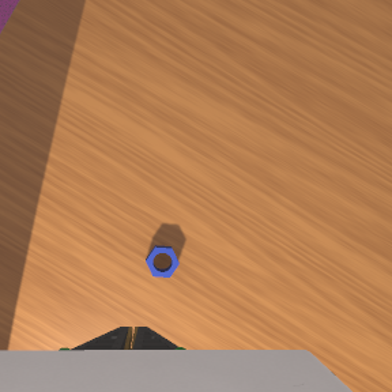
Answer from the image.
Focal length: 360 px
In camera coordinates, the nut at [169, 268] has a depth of 38.6 centimetres.
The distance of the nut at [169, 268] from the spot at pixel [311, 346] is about 18.7 centimetres.
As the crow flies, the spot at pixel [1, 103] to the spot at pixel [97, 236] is 18.3 centimetres.
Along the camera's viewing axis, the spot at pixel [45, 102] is 38.5 centimetres out.
